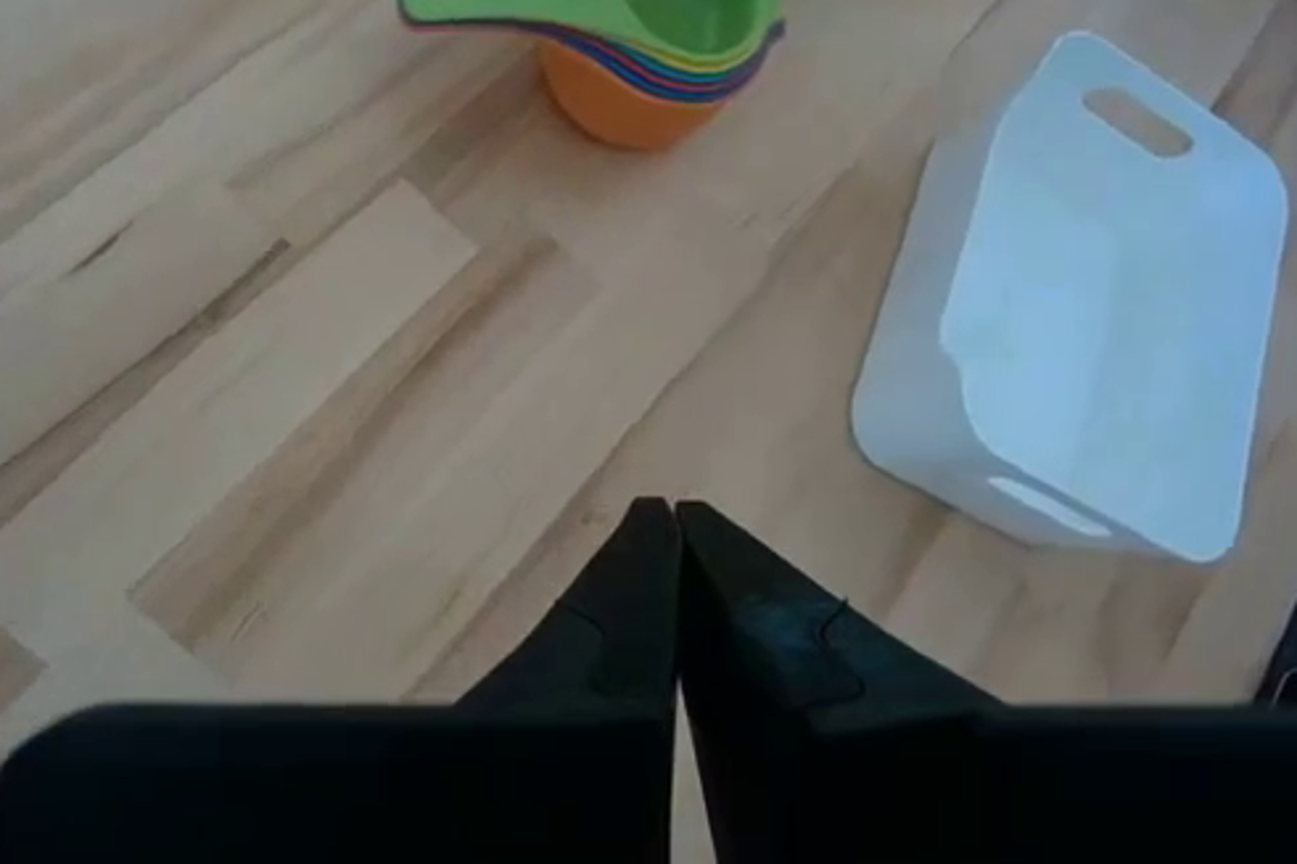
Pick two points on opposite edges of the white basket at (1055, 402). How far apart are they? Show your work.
Physical size ≈ 15.3 cm
Opposite edges: (905, 240), (1263, 351)
Apparent size = √((1263 − 905)² + (351 − 240)²) = 375 px
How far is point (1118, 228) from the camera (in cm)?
44.0
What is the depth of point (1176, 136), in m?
0.439
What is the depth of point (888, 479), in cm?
38.1
